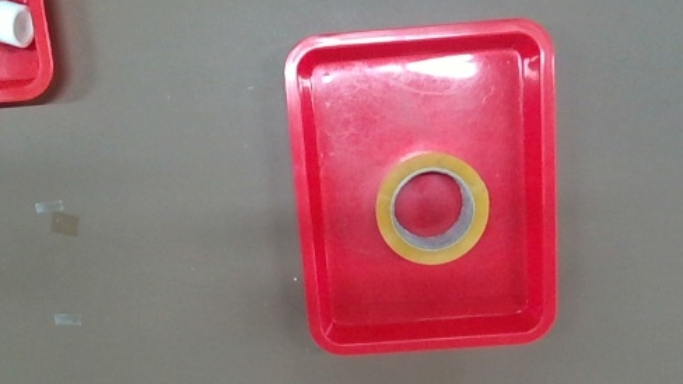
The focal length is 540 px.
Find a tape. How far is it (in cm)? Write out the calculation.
Position in the image: (448, 247)
Endpoints: (392, 248), (471, 169)
Size in the image = √((471 - 392)² + (248 - 169)²) = 112 px
Actual size ≈ 11.1 cm
Distance = focal length × actual size / size in the image = 540 × 11.1 / 112 = 53.5 cm
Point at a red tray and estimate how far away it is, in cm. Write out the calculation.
Position in the image: (379, 100)
Endpoints: (416, 28), (441, 348)
Size in the image = √((441 - 416)² + (348 - 28)²) = 321 px
Actual size ≈ 33.0 cm
Distance = focal length × actual size / size in the image = 540 × 33.0 / 321 = 55.5 cm
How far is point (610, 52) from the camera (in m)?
0.549
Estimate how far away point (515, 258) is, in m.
0.592
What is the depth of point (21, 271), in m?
0.610
